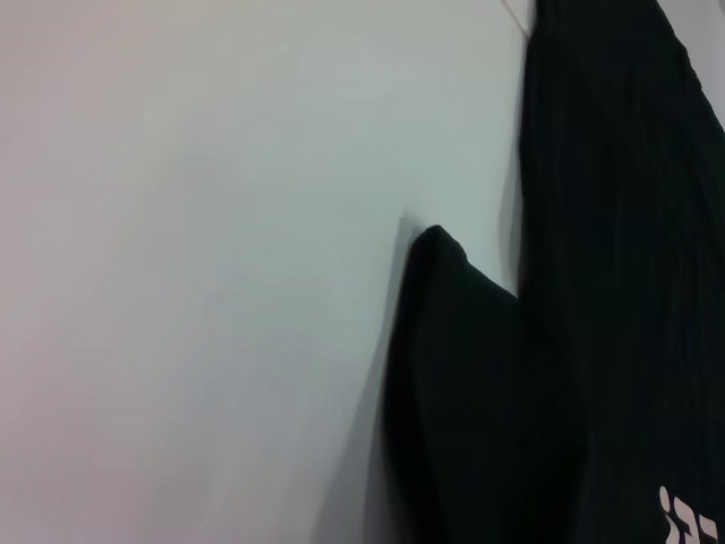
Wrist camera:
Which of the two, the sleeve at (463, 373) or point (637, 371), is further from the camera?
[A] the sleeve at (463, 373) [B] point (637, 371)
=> B
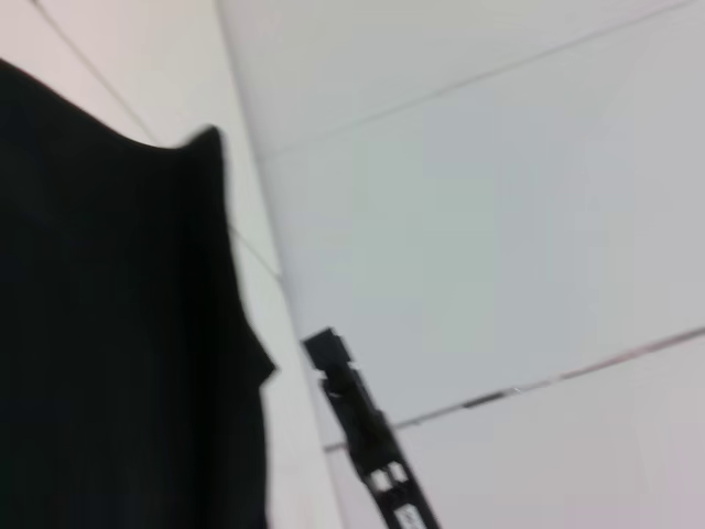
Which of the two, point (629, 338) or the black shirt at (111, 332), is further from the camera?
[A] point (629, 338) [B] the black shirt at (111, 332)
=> A
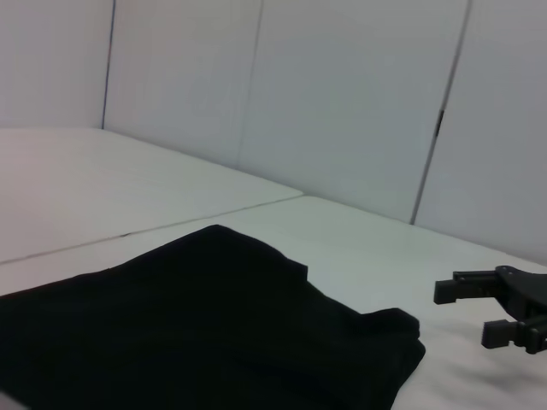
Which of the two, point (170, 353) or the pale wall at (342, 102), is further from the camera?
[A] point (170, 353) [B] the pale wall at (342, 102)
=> B
